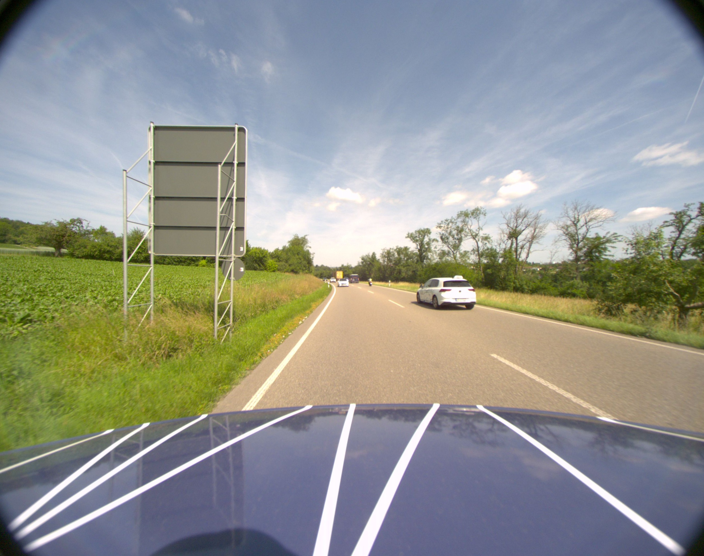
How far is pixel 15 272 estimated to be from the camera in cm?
1984

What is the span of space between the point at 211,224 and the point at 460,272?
2625 inches

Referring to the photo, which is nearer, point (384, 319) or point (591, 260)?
point (384, 319)

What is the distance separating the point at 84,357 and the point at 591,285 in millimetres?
57233

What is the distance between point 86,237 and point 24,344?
66.4 metres

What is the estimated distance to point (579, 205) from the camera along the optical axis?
4225 centimetres

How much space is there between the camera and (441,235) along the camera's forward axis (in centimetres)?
7276

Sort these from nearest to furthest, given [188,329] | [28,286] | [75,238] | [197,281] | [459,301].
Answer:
[188,329] → [459,301] → [28,286] → [197,281] → [75,238]

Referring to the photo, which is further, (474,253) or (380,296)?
(474,253)

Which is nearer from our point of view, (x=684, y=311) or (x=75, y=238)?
(x=684, y=311)

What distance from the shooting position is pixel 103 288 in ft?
44.4

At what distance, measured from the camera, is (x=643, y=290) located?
10017 millimetres

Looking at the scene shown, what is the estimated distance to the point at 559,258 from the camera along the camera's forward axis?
138 feet

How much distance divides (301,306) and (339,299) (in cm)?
665

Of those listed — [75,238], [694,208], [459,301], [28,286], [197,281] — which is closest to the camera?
[459,301]

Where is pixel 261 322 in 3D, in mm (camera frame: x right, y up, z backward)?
(-3195, -1449, -8580)

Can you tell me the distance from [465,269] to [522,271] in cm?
1839

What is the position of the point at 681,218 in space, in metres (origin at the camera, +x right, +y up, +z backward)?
(48.45, 9.22, -36.51)

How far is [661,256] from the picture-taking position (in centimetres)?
950

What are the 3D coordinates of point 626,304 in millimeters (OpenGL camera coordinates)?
(12178, -1065, -11017)

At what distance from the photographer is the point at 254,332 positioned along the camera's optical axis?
758 cm

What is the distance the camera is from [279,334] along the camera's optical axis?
7.45 m

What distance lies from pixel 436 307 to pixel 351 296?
435 inches
